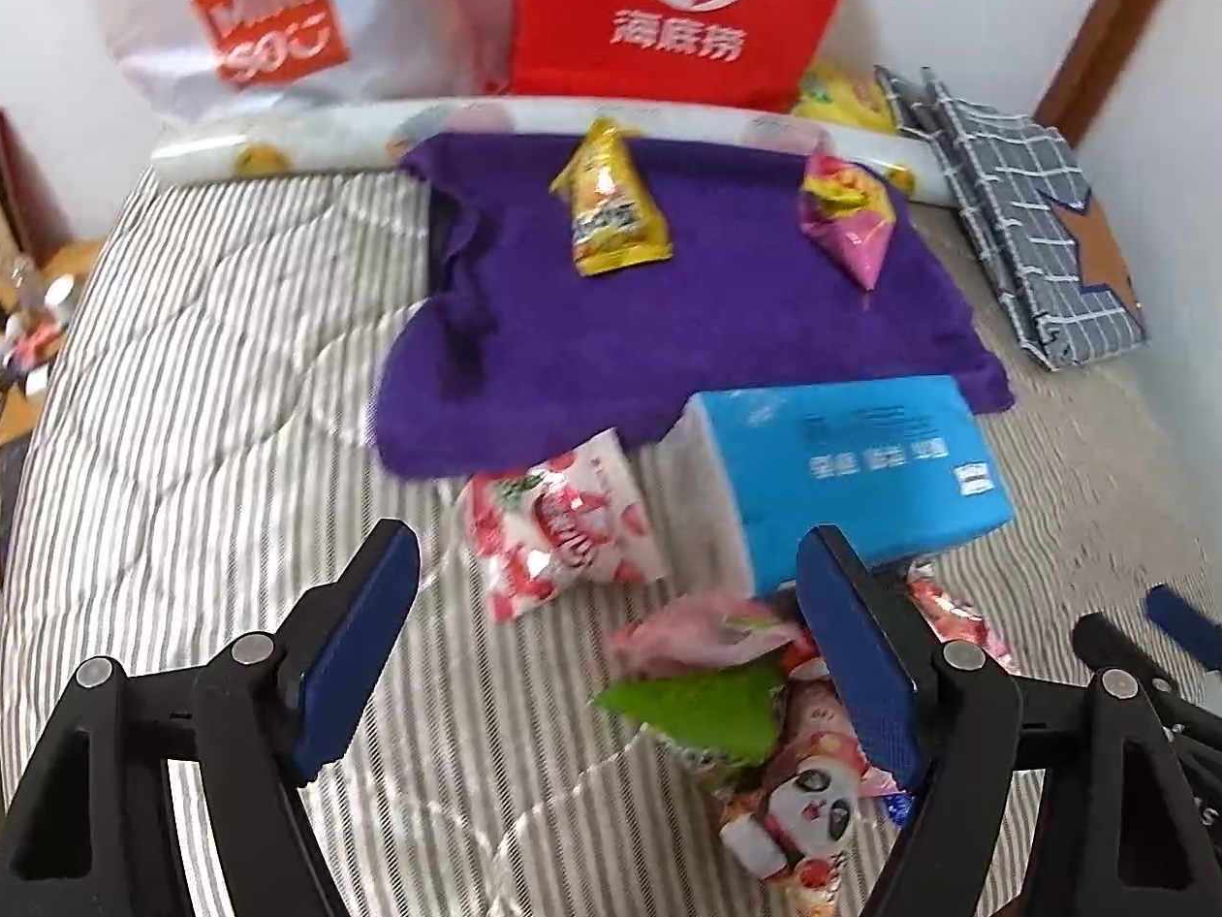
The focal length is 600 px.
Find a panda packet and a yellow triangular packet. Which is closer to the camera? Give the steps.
Panda packet: at (799, 801), depth ≈ 15.8 cm
Yellow triangular packet: at (610, 205), depth ≈ 32.3 cm
Comparison: 15.8 < 32.3
Closer: panda packet
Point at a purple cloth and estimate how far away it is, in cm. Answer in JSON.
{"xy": [692, 316], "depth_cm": 33.8}
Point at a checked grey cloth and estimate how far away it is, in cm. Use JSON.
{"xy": [1031, 209], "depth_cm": 46.3}
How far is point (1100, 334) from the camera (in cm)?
40.1
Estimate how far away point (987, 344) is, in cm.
39.0
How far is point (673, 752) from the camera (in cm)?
20.5
